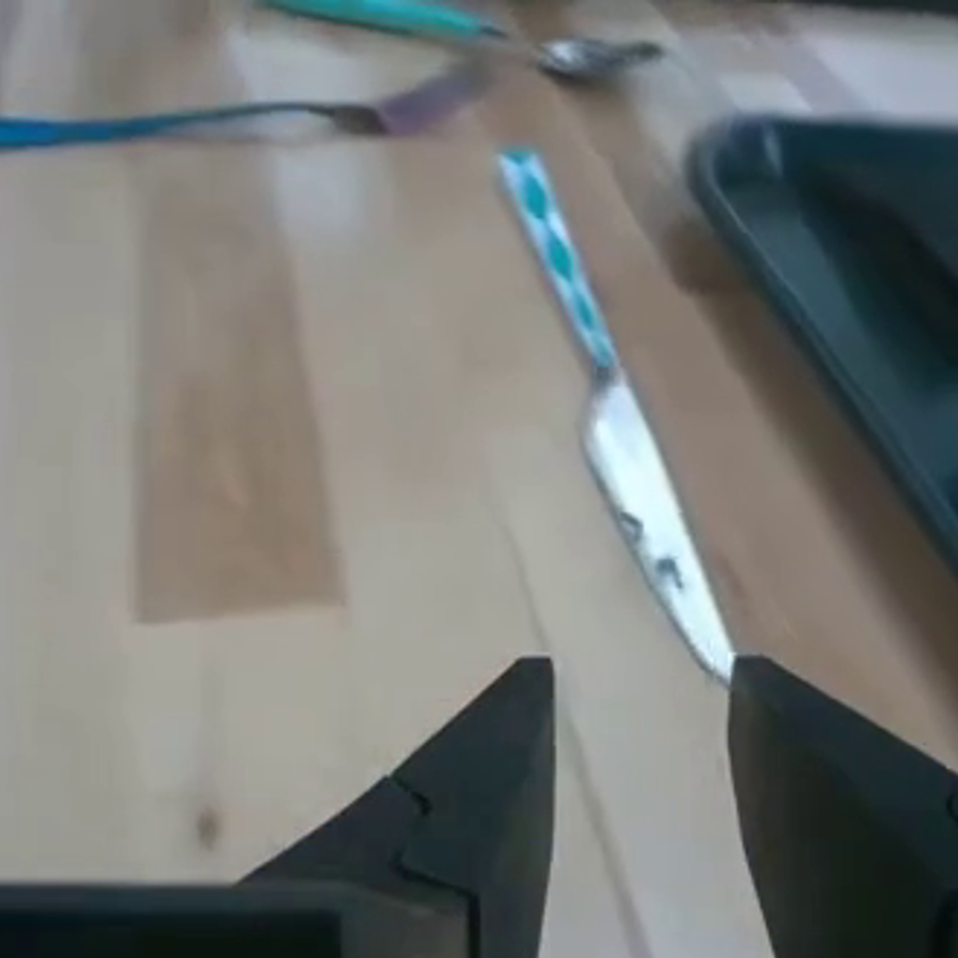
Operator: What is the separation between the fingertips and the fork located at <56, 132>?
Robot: Approximately 31.9 cm
